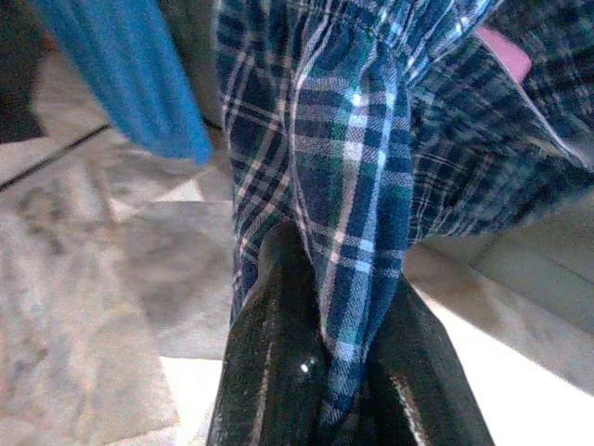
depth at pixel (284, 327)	2.3 in
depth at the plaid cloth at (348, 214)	2.4 in
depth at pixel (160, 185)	42.4 in
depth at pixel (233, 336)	2.5 in
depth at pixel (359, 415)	2.3 in
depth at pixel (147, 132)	32.7 in
